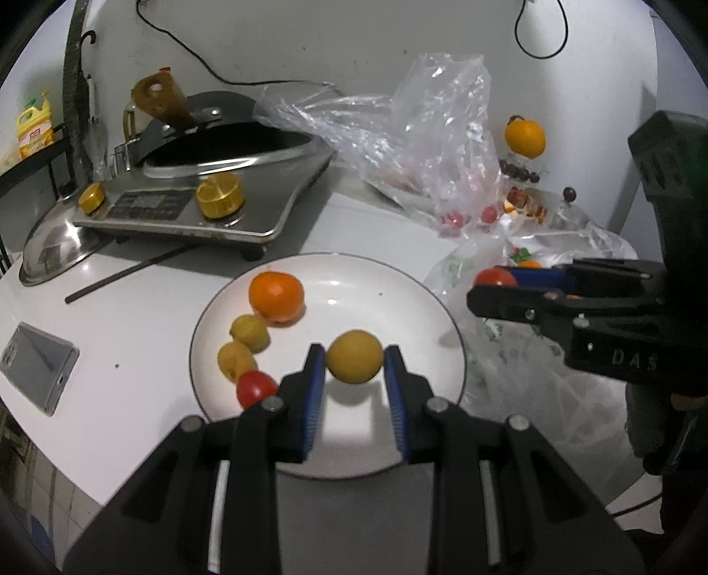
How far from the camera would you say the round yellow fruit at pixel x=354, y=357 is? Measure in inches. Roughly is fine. About 4 in
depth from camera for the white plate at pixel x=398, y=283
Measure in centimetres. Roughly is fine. About 22 cm
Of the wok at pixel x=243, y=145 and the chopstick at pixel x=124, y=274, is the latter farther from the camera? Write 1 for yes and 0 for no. 0
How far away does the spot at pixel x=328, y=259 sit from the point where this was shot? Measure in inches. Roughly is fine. About 9 in
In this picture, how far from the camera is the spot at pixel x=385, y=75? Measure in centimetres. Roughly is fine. About 47 cm
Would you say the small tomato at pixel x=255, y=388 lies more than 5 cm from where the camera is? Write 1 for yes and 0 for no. 1
